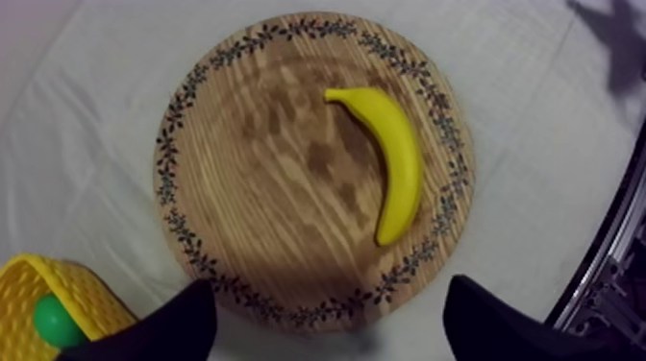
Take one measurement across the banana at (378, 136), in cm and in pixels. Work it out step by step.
Real size ≈ 14.2 cm
Endpoints: (361, 88), (411, 225)
Apparent size = √((411 - 361)² + (225 - 88)²) = 146 px
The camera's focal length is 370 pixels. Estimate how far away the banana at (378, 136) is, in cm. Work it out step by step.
Distance = focal length × real size / apparent size = 370 × 14.2 / 146 = 36.0 cm
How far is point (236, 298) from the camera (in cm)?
36.2
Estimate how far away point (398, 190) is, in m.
0.338
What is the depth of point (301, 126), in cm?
37.7
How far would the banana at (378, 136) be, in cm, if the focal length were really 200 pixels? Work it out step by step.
Distance = focal length × real size / apparent size = 200 × 14.2 / 146 = 19.5 cm
